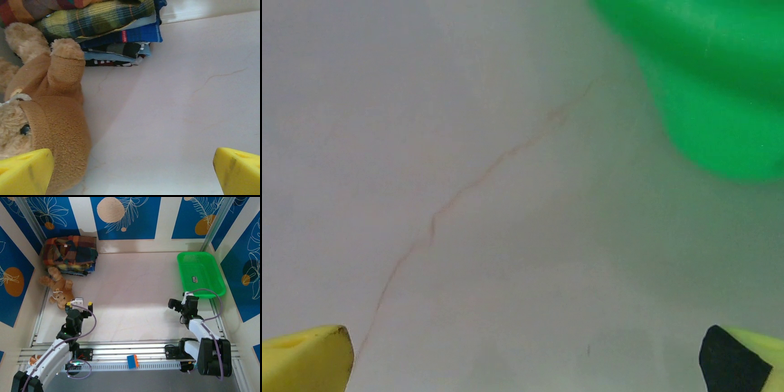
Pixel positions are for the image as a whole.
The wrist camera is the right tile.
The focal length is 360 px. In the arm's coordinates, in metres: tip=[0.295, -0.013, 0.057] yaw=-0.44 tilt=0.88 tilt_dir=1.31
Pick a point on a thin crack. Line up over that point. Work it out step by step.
Thin crack: pixel (469, 189)
Where the gripper would land: (551, 352)
Gap right in the image ≈ -0.038 m
Gap up in the image ≈ 0.073 m
Image right, in the arm's axes = (cos(yaw), sin(yaw)) = (cos(-0.44), sin(-0.44)) = (0.905, -0.426)
Image up, in the arm's axes = (-sin(yaw), cos(yaw)) = (0.426, 0.905)
Move = gap right · image right + gap up · image up = -0.038 · (0.905, -0.426) + 0.073 · (0.426, 0.905) = (-0.003, 0.082) m
New position = tip + move = (0.295, -0.013) + (-0.003, 0.082) = (0.292, 0.069) m
Length of the move = √((-0.003)² + 0.082²) = 0.082 m
Lined up before moving (within 0.02 m)? 0.082 ≥ 0.02, so no
